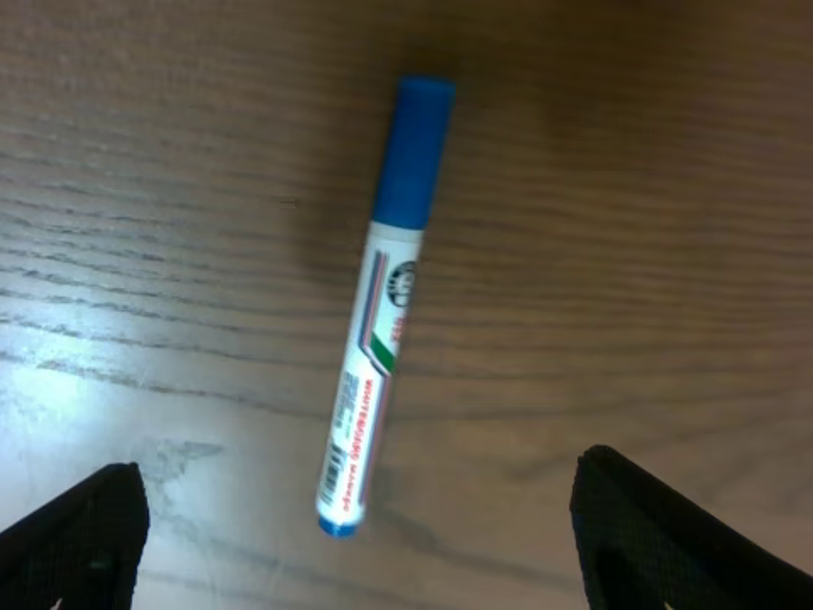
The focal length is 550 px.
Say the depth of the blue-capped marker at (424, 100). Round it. Around 14 cm
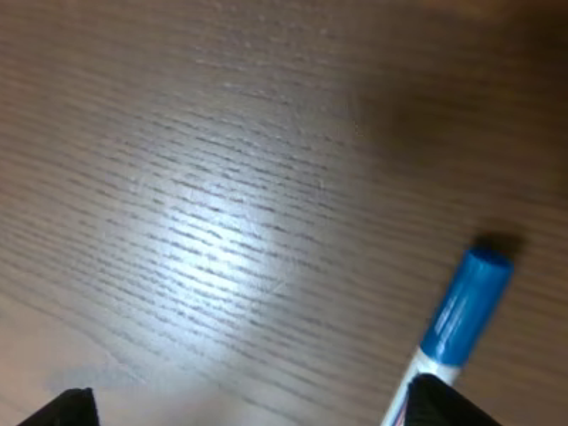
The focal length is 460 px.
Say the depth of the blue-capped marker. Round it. Around 14 cm
